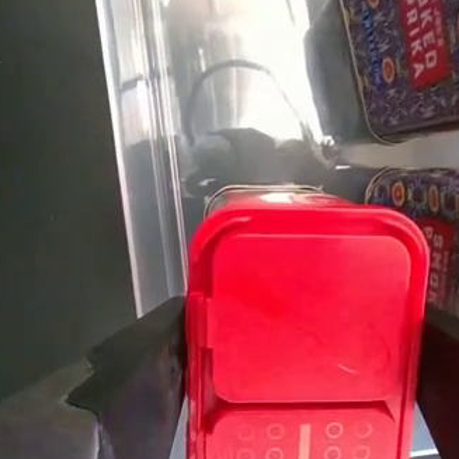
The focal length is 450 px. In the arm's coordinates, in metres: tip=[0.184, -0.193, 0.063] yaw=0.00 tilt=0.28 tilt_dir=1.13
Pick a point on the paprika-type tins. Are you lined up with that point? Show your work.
Paprika-type tins: at (306, 351)
Where the gripper would land: (301, 315)
Offset right in the picture: about -0.004 m
Offset up in the picture: about -0.001 m
Picture right, in the arm's axes = (cos(yaw), sin(yaw)) = (cos(0.00), sin(0.00)) = (1.000, 0.000)
Picture up, in the arm's axes = (-sin(yaw), cos(yaw)) = (0.000, 1.000)
Move = offset right * picture right + offset up * picture up = -0.004 * (1.000, 0.000) + (-0.001) * (0.000, 1.000) = (-0.004, -0.001) m
Goal = tip + move = (0.184, -0.193) + (-0.004, -0.001) = (0.180, -0.194) m
Distance to move = sqrt((-0.004)^2 + (-0.001)^2) = 0.004 m
Lined up (within 0.02 m)? 0.004 < 0.02, so yes
